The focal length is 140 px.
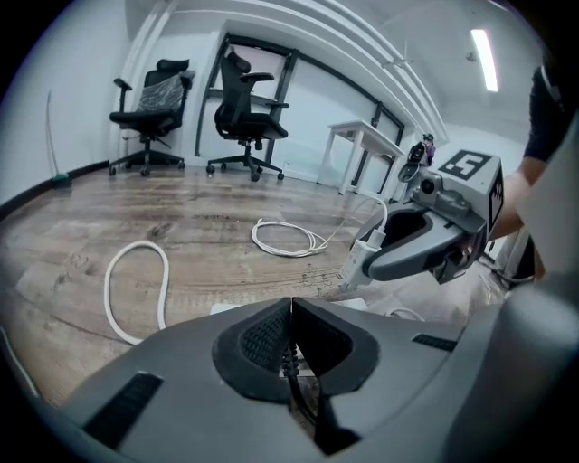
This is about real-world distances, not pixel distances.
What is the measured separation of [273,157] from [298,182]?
73.9cm

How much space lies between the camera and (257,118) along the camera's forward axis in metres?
0.784

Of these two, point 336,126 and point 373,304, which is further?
point 336,126

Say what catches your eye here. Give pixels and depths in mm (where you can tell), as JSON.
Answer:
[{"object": "white charger", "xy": [369, 251], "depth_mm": 123}, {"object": "white desk", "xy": [362, 137]}, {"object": "black cord", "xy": [292, 367]}]

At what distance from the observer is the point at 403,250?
0.329 feet

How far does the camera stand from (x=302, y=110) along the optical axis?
161.4 centimetres

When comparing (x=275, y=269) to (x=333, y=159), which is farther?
(x=333, y=159)

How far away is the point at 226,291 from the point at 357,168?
2928 millimetres

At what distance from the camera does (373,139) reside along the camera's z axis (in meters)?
1.244

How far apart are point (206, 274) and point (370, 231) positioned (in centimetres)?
25.6

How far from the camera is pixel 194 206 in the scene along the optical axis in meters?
0.410

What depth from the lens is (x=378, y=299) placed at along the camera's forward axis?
0.227 meters

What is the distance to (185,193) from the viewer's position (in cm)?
49.4

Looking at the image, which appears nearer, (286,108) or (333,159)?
(286,108)

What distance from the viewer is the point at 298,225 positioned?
1.483 ft

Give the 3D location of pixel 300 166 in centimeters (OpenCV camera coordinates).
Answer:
(14.6, -103.2, 206.2)

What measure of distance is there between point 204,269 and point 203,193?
46.4 centimetres

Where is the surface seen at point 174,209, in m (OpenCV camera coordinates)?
(-0.382, -0.071, 0.362)
